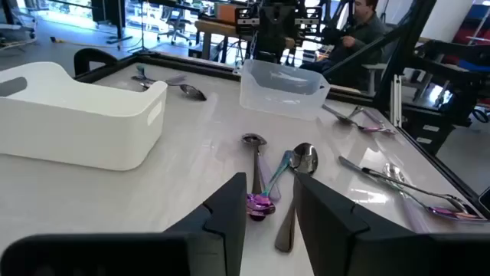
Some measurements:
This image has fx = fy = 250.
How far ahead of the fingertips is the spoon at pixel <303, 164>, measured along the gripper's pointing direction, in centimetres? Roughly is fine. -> About 27 cm.
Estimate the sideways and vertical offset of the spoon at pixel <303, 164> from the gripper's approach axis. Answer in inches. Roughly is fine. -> Move the gripper 3 in right and 5 in down.
